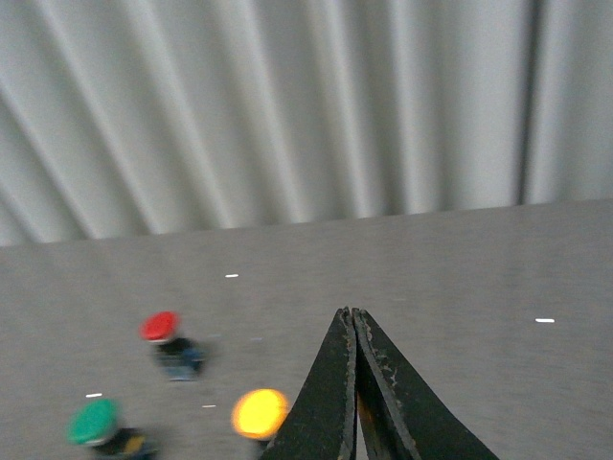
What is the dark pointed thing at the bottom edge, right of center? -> The gripper's closed fingers
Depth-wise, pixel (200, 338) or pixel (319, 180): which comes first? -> Of pixel (319, 180) and pixel (200, 338), the one nearer the lens is pixel (200, 338).
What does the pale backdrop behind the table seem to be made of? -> It looks like fabric, hanging in soft vertical folds like a curtain.
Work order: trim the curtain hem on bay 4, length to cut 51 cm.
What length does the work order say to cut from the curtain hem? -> 51 cm
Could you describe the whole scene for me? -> A dark grey surface with a few small white marks stretches back to a pale, pleated curtain. Three small objects with red, green and yellow tops sit toward the left and middle, and a dark pointed gripper reaches in from the bottom. Most of the view is a little blurry.
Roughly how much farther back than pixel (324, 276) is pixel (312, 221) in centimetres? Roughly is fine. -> The extra depth of pixel (312, 221) over pixel (324, 276) is 14cm.
